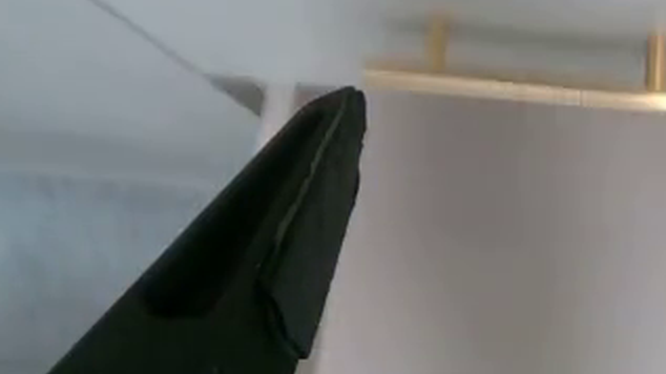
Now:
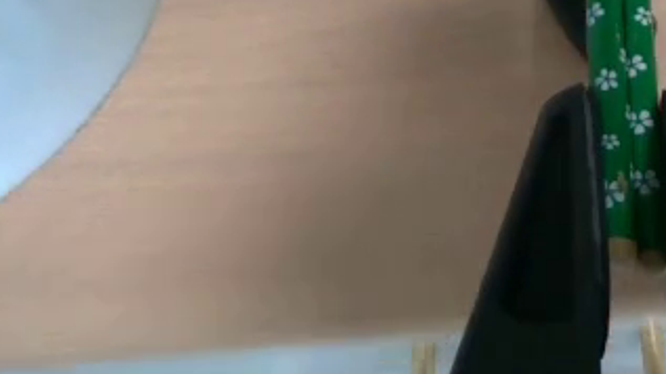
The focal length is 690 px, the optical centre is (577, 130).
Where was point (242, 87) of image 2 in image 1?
out of view
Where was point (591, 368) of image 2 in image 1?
on the gripper
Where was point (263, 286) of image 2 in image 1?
out of view
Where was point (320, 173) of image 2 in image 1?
out of view
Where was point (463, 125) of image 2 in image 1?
out of view
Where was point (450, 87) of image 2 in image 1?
out of view
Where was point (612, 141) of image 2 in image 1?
out of view
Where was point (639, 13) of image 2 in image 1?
out of view
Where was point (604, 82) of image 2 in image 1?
out of view
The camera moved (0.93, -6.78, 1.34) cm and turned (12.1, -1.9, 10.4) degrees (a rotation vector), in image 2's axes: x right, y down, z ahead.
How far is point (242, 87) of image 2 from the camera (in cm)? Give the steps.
Match in image 1: out of view, so can't triangulate
Depth ≈ 20.7 cm
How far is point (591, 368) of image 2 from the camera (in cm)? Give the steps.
Match in image 1: it moves with the camera, so can't triangulate
Depth ≈ 7.6 cm
